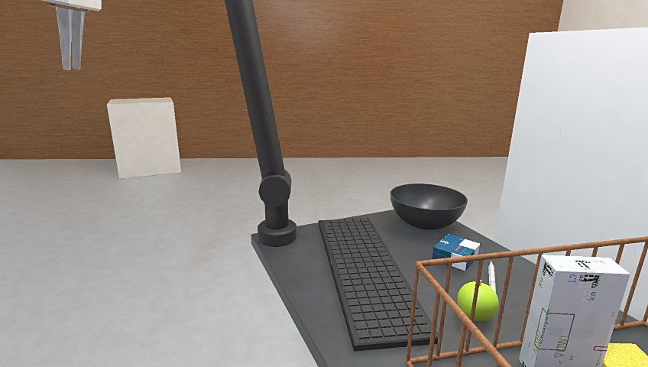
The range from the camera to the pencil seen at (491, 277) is 723 mm.
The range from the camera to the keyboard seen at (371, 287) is 674 mm.
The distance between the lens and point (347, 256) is 777 mm.
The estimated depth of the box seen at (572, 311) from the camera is 468 mm.
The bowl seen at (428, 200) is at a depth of 1036 mm.
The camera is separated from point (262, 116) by 769 mm.
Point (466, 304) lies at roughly 602 mm from the camera.
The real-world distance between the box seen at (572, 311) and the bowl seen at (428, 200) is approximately 578 mm.
